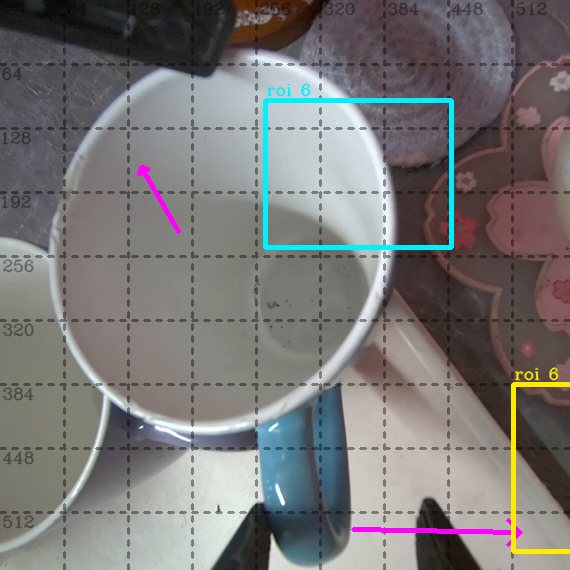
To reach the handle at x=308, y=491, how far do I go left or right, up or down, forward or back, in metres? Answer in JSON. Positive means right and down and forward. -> {"right_m": -0.008, "down_m": -0.014, "forward_m": -0.001}
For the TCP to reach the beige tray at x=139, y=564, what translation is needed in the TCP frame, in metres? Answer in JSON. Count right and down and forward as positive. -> {"right_m": -0.101, "down_m": 0.098, "forward_m": 0.050}
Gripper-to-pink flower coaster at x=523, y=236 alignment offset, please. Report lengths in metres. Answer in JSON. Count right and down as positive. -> {"right_m": 0.086, "down_m": -0.043}
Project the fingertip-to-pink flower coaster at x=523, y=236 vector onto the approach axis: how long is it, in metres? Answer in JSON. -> {"value_m": 0.109}
